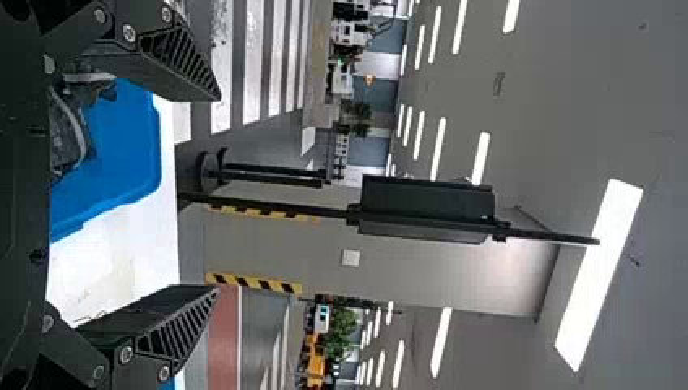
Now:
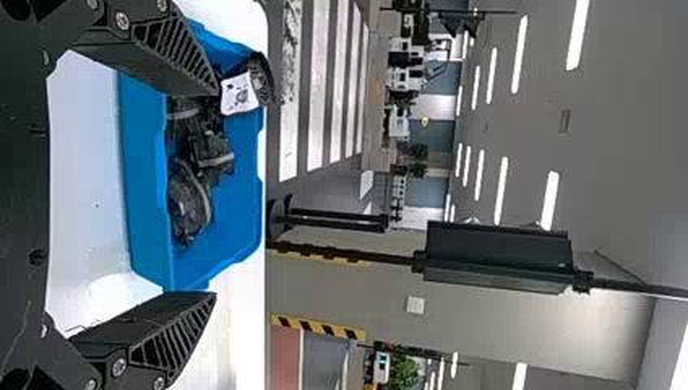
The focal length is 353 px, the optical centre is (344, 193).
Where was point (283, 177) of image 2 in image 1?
[215, 129]
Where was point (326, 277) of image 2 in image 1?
[263, 232]
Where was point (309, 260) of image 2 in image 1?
[245, 216]
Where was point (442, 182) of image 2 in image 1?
[384, 142]
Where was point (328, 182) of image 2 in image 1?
[267, 137]
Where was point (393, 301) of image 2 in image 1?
[329, 254]
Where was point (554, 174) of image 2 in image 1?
[485, 135]
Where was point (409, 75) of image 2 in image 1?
[354, 29]
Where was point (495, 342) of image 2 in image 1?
[424, 289]
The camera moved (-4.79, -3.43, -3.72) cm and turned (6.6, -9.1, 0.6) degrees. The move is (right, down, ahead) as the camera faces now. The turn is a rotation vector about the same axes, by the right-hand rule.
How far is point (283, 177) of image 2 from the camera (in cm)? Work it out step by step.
Same point in image 1: (215, 129)
Lens distortion: small
With the camera's turn undone = (215, 129) rotated by (-6.6, 9.1, -0.6) degrees = (276, 173)
Disparity in x = 276 - 283 = -7 px, too small to triangulate
Depth ≈ 293.2 cm
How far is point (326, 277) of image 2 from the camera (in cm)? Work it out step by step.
Same point in image 1: (263, 232)
Lens distortion: small
With the camera's turn undone = (263, 232) rotated by (-6.6, 9.1, -0.6) degrees = (320, 273)
Disparity in x = 320 - 326 = -6 px, too small to triangulate
Depth ≈ 274.0 cm
